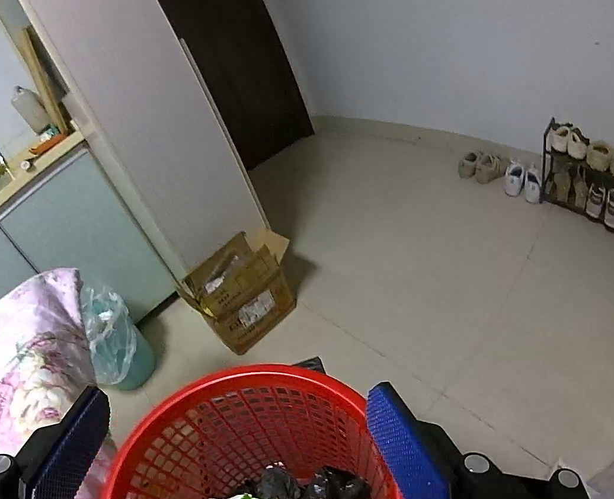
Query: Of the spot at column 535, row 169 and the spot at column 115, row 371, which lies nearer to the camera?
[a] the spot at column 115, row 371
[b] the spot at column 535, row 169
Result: a
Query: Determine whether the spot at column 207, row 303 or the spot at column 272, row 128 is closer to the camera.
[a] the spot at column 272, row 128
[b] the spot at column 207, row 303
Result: b
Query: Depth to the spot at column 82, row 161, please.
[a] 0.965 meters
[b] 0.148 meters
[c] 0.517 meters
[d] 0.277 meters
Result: a
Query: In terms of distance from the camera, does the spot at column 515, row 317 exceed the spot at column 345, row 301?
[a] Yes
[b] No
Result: b
